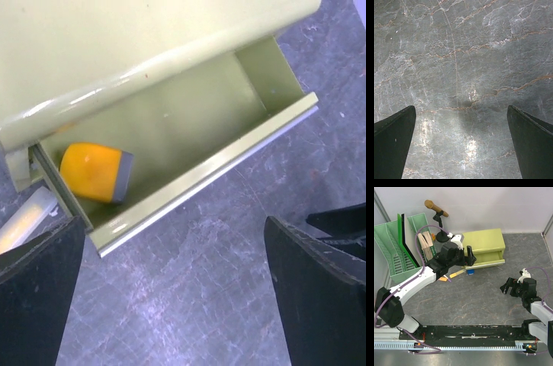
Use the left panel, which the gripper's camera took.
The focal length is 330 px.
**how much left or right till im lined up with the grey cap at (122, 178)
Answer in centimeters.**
left 4

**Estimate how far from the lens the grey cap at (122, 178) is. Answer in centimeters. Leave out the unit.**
26

